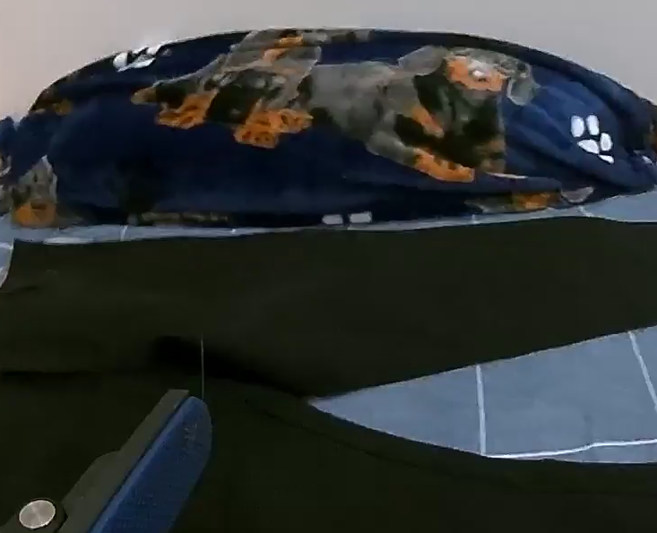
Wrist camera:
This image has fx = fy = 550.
the surface at (461, 436) depth estimate ... 339 mm
the surface at (517, 114) observed depth ... 520 mm
farther item, the surface at (294, 455) vs the surface at (582, 217) ... The surface at (582, 217)
the surface at (436, 365) z-depth ... 392 mm
measured distance the surface at (461, 436) to the surface at (281, 232) ... 274 mm
larger camera distance the surface at (281, 232) or the surface at (506, 287) ... The surface at (281, 232)
direct distance the surface at (582, 217)–the surface at (294, 455) ... 375 mm
